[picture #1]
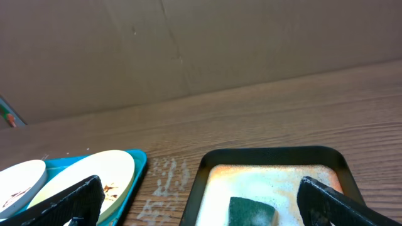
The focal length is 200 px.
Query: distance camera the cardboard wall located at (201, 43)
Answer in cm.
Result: 56.4
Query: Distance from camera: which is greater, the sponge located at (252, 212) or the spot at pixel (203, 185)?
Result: spot at pixel (203, 185)
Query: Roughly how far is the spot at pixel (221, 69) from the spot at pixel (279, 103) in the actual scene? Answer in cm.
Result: 20.1
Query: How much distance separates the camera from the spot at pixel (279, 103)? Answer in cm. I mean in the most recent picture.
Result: 47.4
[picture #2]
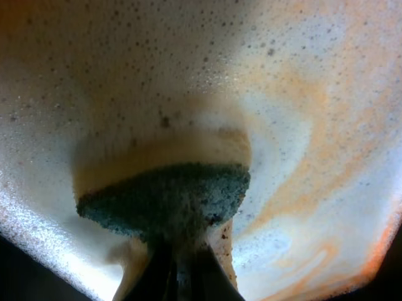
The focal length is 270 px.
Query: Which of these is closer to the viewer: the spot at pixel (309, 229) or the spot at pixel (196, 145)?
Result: spot at pixel (196, 145)
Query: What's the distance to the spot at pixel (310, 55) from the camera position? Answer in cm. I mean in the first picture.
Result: 53.6
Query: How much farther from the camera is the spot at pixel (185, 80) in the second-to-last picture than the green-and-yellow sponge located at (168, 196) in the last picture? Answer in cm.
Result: 54.5
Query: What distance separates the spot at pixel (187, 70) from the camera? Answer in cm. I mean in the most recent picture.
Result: 6.9
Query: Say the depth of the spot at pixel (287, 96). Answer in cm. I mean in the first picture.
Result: 49.3
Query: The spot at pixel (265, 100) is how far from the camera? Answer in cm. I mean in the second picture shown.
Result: 8.2
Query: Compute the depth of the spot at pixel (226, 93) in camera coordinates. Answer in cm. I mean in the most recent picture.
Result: 7.7
